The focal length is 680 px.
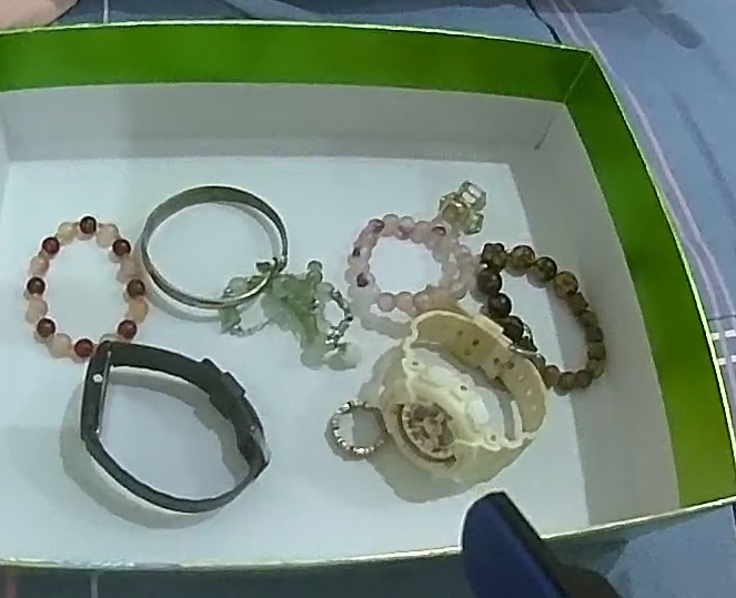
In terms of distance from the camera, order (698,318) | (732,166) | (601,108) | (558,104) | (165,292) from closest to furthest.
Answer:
(698,318)
(165,292)
(601,108)
(558,104)
(732,166)

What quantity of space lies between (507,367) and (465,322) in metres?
0.03

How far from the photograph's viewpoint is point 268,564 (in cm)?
16.8

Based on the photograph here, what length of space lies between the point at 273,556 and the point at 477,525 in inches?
5.66

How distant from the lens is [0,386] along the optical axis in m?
0.23

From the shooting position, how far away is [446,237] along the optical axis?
0.30 meters

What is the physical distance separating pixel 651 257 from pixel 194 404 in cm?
19.3

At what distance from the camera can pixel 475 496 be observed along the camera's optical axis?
26.0cm

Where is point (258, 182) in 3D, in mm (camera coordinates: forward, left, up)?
(305, 49, 53)

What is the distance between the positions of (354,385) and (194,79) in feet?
0.47

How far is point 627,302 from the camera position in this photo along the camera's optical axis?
282 mm

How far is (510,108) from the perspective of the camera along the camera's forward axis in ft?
1.05

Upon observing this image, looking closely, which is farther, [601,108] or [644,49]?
[644,49]

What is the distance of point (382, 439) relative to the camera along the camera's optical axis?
0.26 meters

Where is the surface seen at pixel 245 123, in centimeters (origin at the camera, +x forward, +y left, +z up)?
(30.0, 5.3, 8.0)

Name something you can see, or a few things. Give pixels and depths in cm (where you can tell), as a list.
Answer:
- small ring [352,432]
- brown bead bracelet [544,310]
- metal bangle [213,254]
- pink bead bracelet [411,265]
- red bead bracelet [86,287]
- black watch [172,445]: 24.2 cm

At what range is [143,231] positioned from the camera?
0.27 m

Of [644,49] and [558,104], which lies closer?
[558,104]
